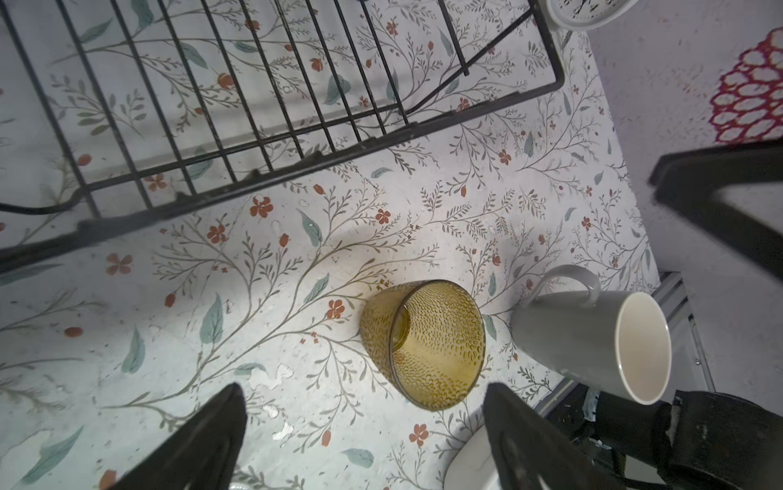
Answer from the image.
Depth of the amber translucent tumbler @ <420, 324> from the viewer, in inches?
~9.4 in

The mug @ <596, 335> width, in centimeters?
~8.0 cm

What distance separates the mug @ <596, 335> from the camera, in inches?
~8.5 in

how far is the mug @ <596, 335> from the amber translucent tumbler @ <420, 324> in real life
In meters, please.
~0.138 m

